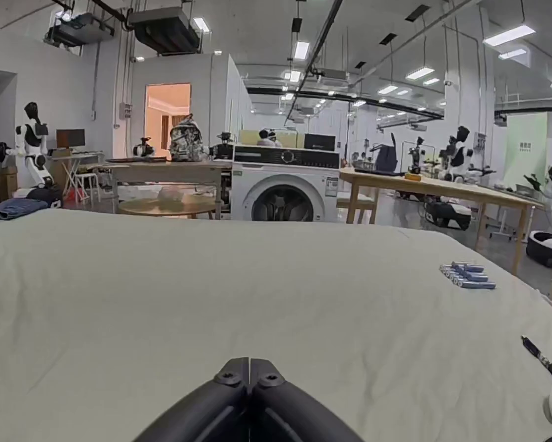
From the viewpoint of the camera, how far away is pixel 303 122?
8.057m

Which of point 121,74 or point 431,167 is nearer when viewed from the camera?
point 121,74

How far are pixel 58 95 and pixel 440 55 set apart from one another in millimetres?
9281

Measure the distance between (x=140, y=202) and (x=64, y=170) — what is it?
344.1 centimetres

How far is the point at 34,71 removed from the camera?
3378 mm

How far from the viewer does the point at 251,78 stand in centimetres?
812.3

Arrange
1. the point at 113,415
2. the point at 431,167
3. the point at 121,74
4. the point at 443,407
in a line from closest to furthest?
the point at 113,415, the point at 443,407, the point at 121,74, the point at 431,167

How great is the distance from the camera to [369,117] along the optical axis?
7.777 m

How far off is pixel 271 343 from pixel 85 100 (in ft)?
22.590

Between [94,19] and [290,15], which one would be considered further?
[290,15]

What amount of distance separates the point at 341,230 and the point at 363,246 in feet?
0.517

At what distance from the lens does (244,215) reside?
157.8 cm

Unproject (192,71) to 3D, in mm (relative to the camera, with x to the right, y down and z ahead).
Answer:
(-1848, -3502, 5774)

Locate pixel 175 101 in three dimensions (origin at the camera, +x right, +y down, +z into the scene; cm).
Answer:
(-239.1, -295.5, 621.1)

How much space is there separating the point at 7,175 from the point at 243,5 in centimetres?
723.4

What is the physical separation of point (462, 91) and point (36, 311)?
7.521 m

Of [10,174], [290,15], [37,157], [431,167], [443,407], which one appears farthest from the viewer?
[290,15]

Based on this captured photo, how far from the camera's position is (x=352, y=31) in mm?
7620

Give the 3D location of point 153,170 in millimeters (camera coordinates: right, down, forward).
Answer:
(-730, -312, 1566)

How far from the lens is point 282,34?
7713 millimetres

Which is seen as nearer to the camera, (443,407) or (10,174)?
(443,407)

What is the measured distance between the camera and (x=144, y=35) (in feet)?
14.615

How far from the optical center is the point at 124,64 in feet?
17.134
